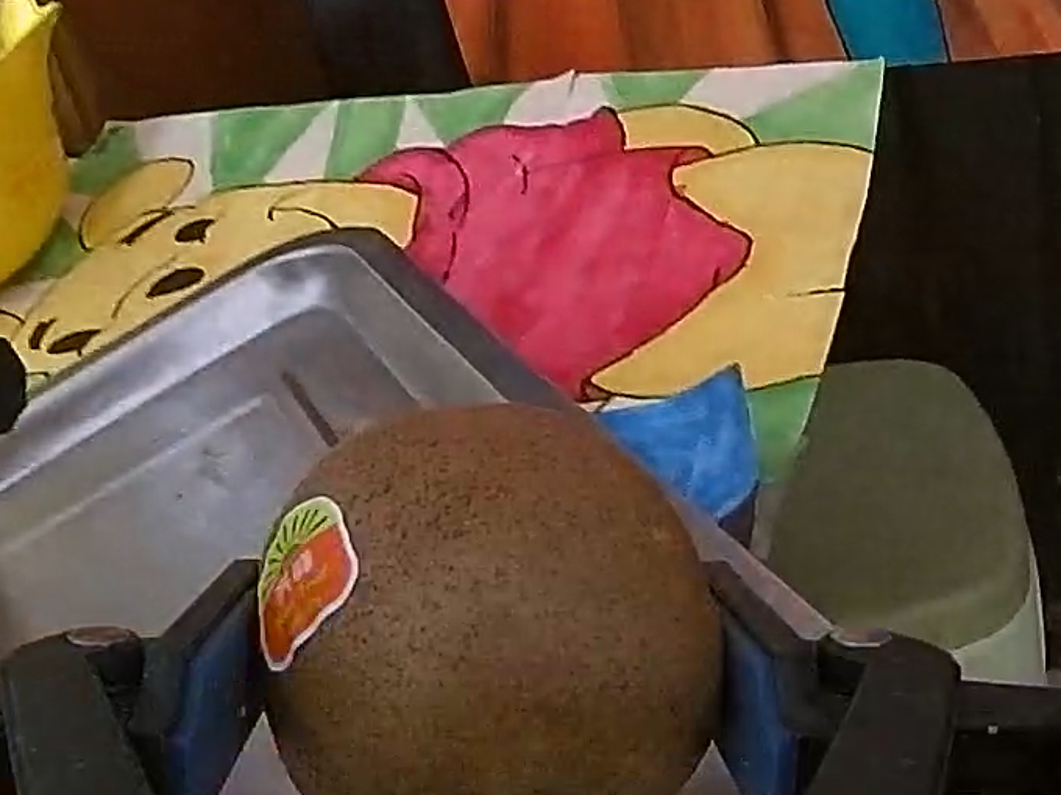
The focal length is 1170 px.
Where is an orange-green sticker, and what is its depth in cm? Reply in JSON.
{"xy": [309, 582], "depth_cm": 11.7}
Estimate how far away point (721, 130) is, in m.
0.407
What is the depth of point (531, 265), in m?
0.362
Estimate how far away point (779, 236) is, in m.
0.336
